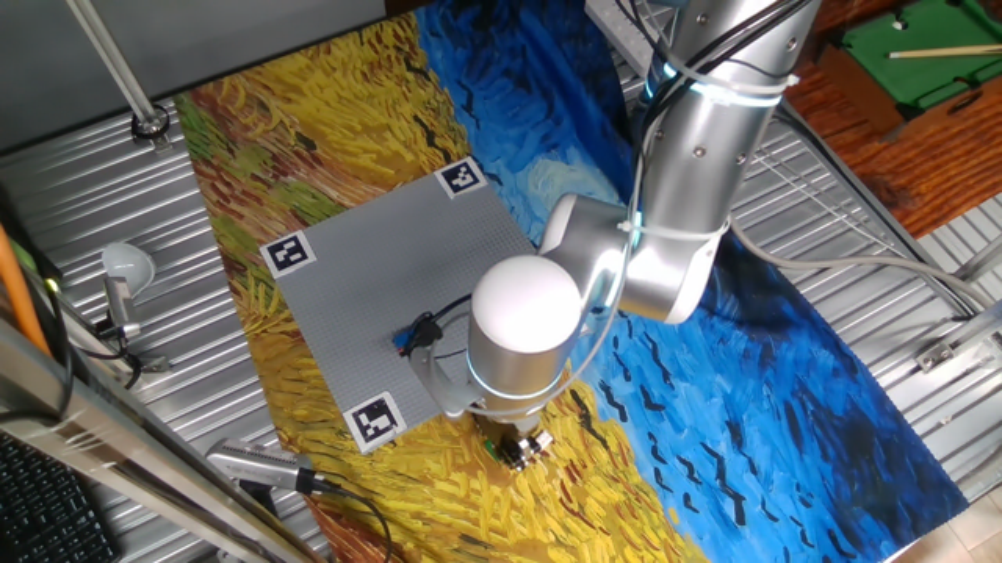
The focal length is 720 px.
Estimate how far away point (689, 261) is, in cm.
66.4
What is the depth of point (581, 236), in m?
0.668
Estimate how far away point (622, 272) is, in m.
0.680
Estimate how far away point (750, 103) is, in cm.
58.1
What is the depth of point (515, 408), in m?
0.728
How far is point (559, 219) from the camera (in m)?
0.680
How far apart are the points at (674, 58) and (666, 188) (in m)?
0.109
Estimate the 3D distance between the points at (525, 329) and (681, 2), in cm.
55.7
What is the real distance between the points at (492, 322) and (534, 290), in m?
0.043
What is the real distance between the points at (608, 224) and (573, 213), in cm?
3.4
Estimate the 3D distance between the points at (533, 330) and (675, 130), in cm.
20.9
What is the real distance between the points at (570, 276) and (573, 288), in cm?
1.1
